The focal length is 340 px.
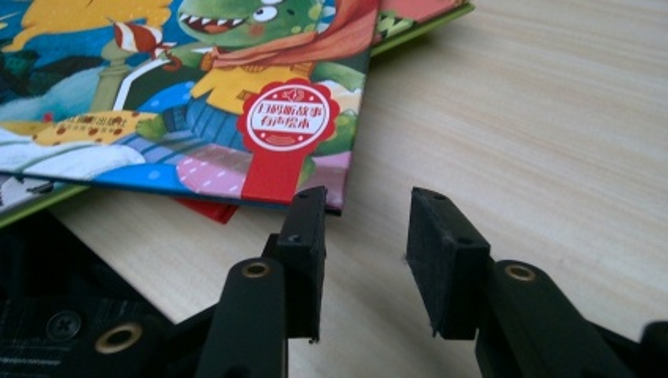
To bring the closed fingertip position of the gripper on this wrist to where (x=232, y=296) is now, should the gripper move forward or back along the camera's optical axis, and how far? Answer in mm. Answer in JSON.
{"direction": "back", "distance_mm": 52}

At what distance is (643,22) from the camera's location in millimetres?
177

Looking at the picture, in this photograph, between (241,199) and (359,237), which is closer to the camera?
(241,199)

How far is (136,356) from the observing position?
0.167ft

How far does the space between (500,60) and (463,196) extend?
0.281ft

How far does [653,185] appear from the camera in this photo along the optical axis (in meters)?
0.134

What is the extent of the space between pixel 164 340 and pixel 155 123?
9.0cm

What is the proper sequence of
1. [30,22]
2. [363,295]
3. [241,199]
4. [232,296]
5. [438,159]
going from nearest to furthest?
[232,296], [241,199], [363,295], [438,159], [30,22]

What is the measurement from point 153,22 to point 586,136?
0.683 feet

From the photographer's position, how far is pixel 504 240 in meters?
0.132

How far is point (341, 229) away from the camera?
141mm

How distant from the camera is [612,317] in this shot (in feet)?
0.377

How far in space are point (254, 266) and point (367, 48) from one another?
4.41 inches

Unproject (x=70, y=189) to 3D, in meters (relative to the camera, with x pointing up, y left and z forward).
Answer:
(0.000, 0.108, 0.139)

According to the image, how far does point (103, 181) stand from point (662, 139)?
0.225 meters

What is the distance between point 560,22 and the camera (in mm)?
185

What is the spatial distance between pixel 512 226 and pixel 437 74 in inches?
3.47

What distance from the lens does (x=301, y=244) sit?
6.9 centimetres

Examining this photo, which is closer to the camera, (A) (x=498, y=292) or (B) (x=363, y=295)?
(A) (x=498, y=292)

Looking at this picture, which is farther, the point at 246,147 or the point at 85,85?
the point at 85,85

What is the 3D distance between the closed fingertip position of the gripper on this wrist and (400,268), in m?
0.034

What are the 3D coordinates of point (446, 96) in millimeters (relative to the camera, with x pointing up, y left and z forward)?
(47, -57, 170)

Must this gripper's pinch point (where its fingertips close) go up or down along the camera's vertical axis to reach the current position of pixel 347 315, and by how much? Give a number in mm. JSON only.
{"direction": "down", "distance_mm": 37}

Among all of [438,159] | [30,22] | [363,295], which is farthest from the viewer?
[30,22]

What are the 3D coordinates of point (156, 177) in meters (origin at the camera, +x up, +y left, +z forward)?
(0.004, 0.055, 0.107)

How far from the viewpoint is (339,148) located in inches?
4.24

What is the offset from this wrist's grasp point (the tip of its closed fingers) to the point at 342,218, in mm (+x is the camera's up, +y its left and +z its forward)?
(-4, 5, 33)
